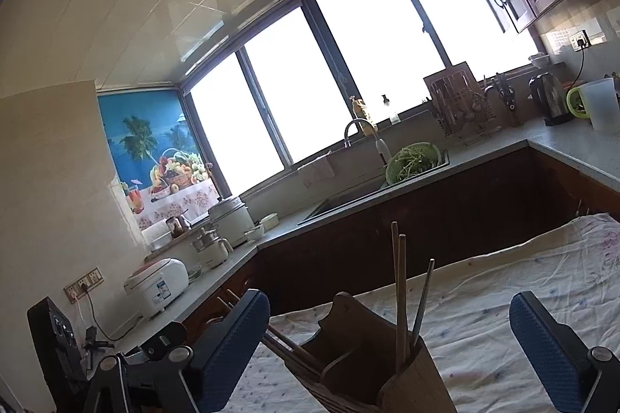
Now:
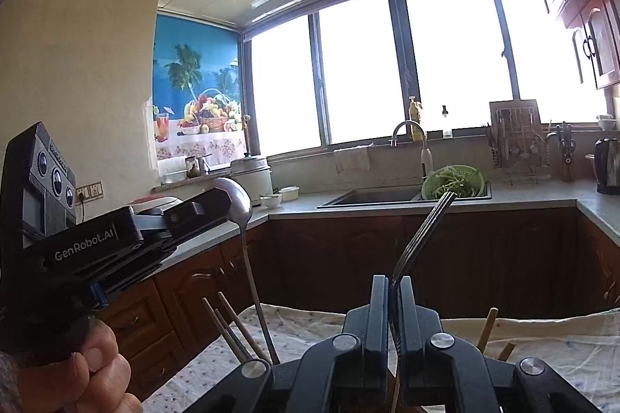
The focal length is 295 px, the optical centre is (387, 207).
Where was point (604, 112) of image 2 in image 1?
[536, 52]
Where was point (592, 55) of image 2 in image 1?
[504, 4]
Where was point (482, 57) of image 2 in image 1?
[405, 37]
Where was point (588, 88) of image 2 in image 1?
[511, 35]
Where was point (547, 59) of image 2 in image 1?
[466, 21]
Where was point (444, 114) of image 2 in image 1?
[386, 102]
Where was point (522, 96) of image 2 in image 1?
[453, 62]
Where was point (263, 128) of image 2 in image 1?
[227, 170]
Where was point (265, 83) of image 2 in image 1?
[215, 127]
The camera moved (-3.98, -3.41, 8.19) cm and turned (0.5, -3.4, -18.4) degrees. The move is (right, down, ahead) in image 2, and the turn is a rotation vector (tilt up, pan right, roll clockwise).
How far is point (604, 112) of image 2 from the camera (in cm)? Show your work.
In image 1: (536, 52)
Lens distortion: too large to triangulate
Depth ≈ 140.9 cm
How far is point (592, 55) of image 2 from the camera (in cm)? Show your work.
In image 1: (504, 4)
Lens distortion: too large to triangulate
Depth ≈ 104.3 cm
